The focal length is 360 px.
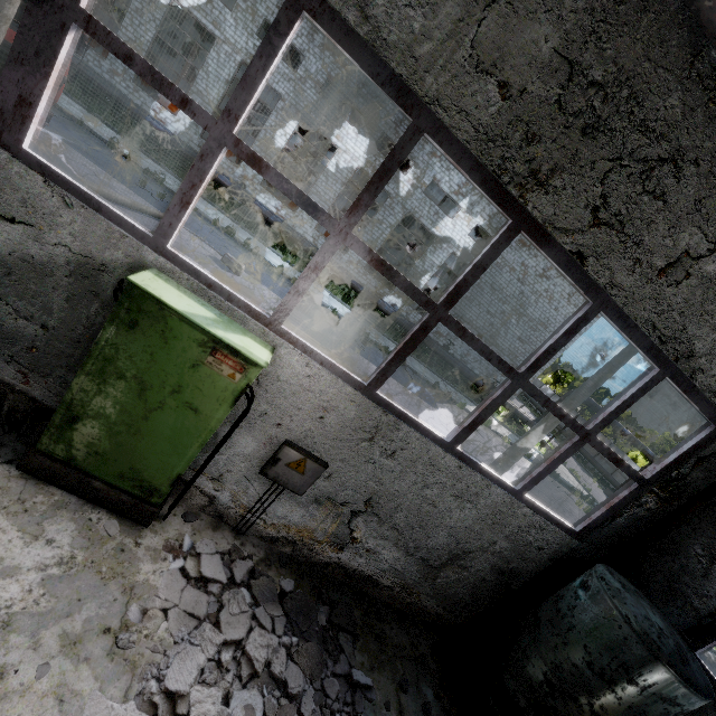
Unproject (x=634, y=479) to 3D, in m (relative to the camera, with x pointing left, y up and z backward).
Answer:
(-3.76, -1.65, -4.86)

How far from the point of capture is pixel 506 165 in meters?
3.23

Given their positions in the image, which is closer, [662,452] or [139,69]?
[139,69]

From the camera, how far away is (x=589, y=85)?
9.93 feet

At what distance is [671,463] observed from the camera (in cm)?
478

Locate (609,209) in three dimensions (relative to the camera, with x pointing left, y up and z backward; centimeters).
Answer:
(-240, 142, -343)

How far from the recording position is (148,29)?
68.2ft

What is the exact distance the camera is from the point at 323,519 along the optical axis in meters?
4.80

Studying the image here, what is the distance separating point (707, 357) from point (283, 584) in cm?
579

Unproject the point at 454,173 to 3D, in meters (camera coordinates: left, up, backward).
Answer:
(-6.64, 12.63, -24.58)

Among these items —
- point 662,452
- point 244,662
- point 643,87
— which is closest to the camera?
point 643,87

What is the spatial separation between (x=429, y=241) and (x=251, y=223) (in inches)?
1099

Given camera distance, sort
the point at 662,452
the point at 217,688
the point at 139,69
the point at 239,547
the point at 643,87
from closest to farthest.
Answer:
the point at 139,69, the point at 643,87, the point at 217,688, the point at 239,547, the point at 662,452

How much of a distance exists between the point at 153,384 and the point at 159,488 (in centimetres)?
127

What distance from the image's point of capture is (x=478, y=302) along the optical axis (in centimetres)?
2825

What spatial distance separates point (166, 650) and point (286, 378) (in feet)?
9.01

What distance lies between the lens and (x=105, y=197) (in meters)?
10.3

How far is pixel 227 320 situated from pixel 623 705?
19.2 feet

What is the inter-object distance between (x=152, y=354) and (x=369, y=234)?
2440 cm

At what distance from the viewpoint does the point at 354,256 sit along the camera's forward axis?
2639cm

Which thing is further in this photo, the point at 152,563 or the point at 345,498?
the point at 345,498

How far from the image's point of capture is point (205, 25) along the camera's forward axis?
20.8m

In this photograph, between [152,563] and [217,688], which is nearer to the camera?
[217,688]
